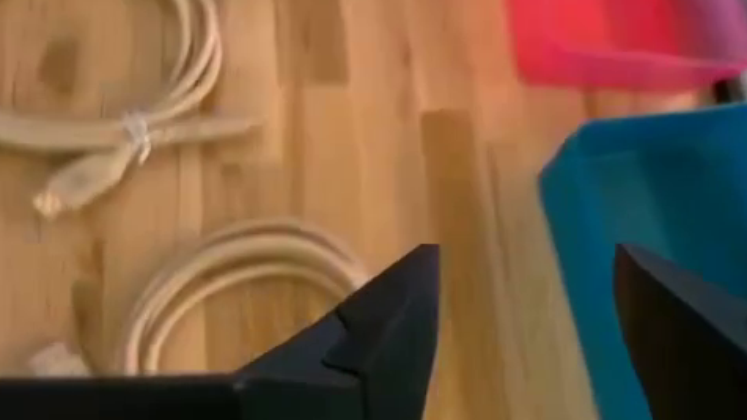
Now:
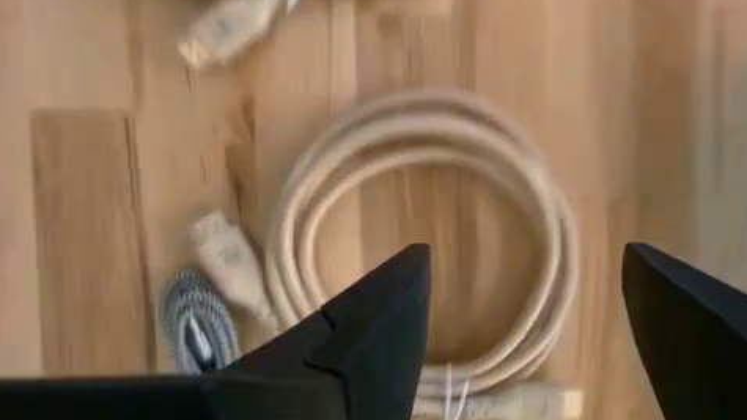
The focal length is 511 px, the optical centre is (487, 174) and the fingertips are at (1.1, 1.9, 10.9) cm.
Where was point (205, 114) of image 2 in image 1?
[54, 254]
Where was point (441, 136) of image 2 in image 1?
[279, 253]
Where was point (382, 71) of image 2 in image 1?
[224, 208]
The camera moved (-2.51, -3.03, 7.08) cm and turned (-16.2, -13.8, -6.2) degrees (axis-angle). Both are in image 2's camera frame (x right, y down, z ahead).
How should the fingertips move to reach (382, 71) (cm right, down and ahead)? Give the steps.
In image 1: (224, 208)
Lens distortion: small
With the camera's turn undone = (224, 208) rotated by (16.2, 13.8, 6.2) degrees = (366, 44)
Parallax in y = 44 - 71 = -27 px
Pixels from centre = 44 - 174 = -130 px
Depth = (focal length * move down - pixels from centre * move ahead) / parallax = (511 * (-3.03) - (-130) * 7.08) / (-27) = (-1548.33 - (-920.4)) / (-27) = -627.93 / (-27) = 23.3 cm
Right of the camera = (x - centre x) * depth / focal length = (382 - 487) * 23.3 / 511 = -4.8 cm
Down from the camera = (y - centre y) * depth / focal length = (71 - 174) * 23.3 / 511 = -4.7 cm
Offset = (right, down, depth) - fingertips = (-4.8, -4.7, 23.3) - (1.1, 1.9, 10.9) = (-5.9, -6.6, 12.4) cm
Between the fingers? no
